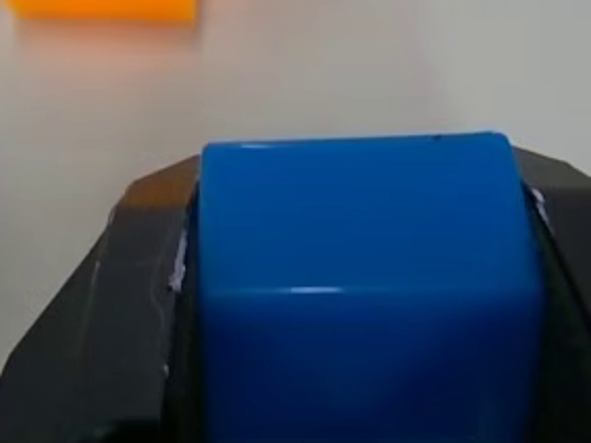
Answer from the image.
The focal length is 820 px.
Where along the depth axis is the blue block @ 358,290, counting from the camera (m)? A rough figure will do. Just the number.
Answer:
0.07
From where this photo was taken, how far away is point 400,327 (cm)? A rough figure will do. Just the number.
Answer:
7
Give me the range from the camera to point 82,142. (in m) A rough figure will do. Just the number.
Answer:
0.12
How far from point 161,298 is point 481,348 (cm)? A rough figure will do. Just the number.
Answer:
3
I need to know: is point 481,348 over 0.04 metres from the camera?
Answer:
yep
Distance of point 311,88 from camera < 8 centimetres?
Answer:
nope
